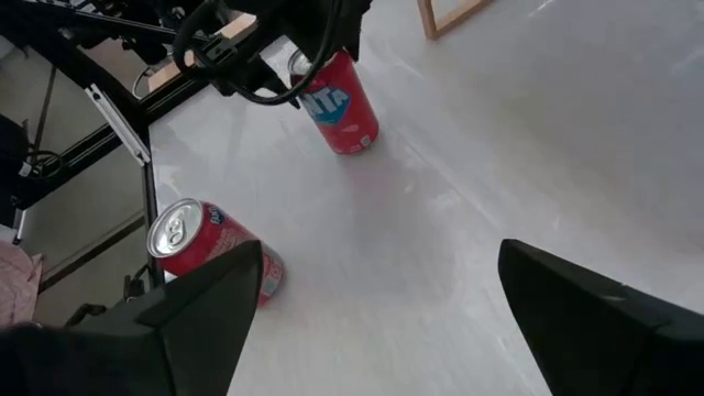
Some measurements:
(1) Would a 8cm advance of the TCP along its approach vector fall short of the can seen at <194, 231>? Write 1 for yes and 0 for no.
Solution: 1
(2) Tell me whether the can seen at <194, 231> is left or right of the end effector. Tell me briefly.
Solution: I'm going with left.
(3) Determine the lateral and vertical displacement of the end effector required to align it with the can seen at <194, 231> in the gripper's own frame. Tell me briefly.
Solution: Shift 13.3cm to the left and 6.7cm down.
